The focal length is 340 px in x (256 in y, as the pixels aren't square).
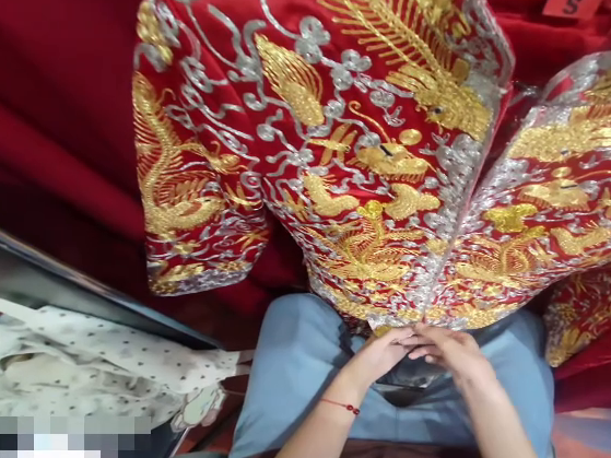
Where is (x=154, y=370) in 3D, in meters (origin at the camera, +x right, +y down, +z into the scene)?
(-0.171, 0.221, 0.435)

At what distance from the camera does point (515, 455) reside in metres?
0.246

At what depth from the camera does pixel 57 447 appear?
1.698 ft

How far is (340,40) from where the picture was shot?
188 mm

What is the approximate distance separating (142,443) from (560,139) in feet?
2.292

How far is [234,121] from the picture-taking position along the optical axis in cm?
26.5

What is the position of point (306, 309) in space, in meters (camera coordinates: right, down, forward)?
(0.002, 0.174, 0.561)

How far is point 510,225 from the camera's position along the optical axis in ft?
0.896

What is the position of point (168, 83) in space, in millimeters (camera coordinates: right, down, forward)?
(-80, -121, 284)

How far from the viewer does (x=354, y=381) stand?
411 mm

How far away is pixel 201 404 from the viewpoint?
537 mm

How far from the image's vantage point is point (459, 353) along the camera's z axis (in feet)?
1.082

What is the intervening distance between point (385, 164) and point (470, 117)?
0.242ft

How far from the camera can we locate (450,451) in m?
0.330
